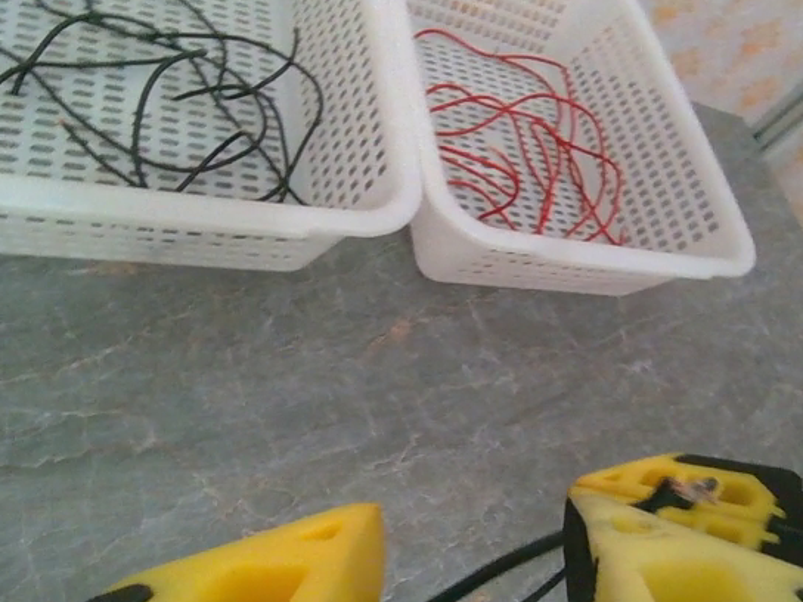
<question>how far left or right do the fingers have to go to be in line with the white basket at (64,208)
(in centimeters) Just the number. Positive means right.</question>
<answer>-15.2</answer>
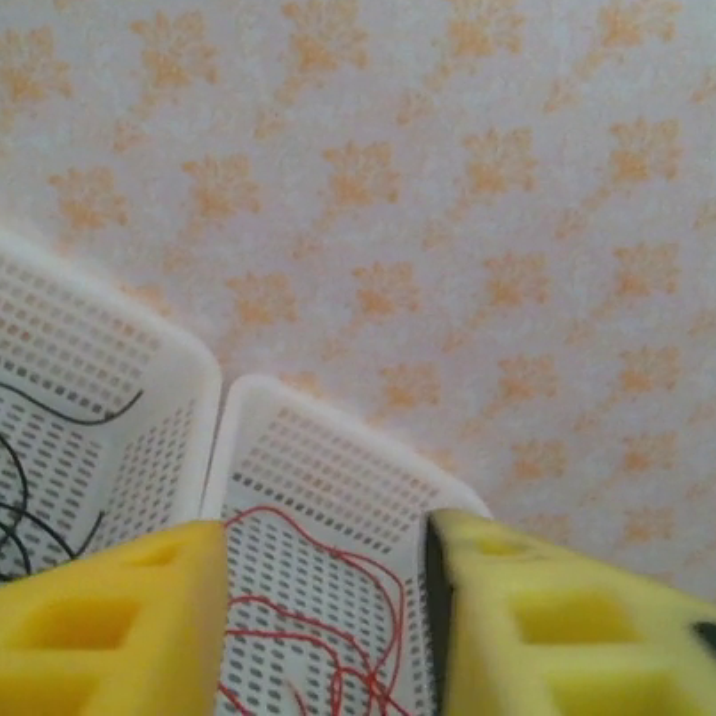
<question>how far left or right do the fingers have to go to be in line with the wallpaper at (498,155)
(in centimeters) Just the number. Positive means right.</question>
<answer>11.2</answer>
